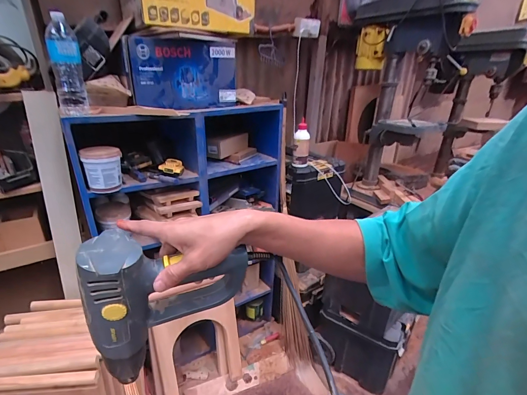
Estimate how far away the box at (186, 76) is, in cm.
110.5
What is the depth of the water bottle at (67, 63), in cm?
88.8
